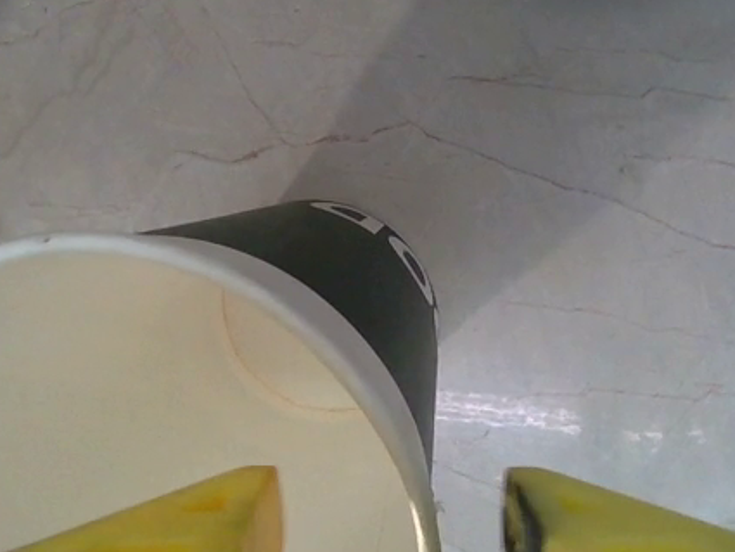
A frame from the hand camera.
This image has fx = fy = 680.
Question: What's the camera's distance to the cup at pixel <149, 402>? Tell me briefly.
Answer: 16cm from the camera.

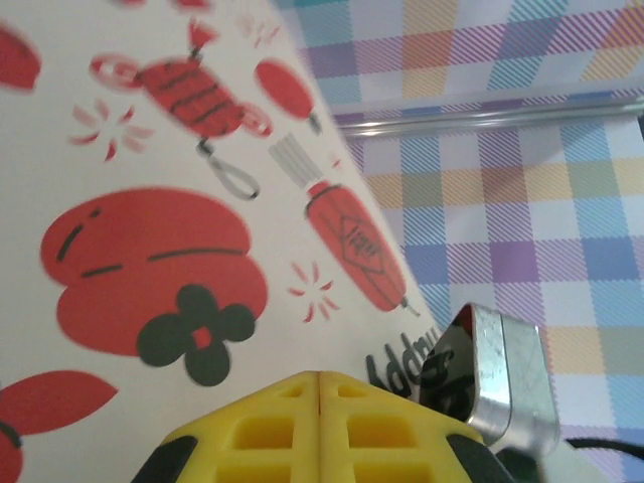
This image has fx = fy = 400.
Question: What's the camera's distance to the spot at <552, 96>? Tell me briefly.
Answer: 84cm from the camera.

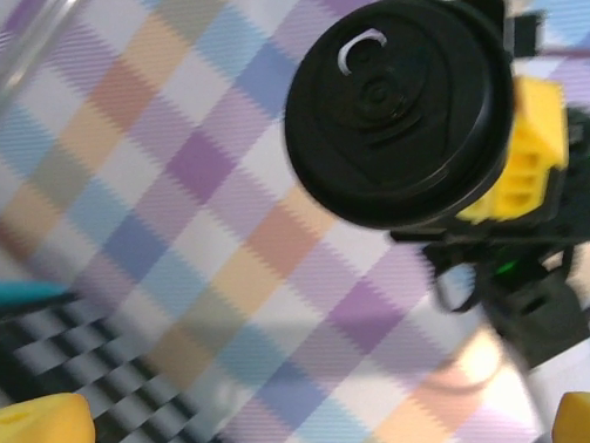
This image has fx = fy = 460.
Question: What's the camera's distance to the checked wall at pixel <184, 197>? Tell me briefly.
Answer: 75cm from the camera.

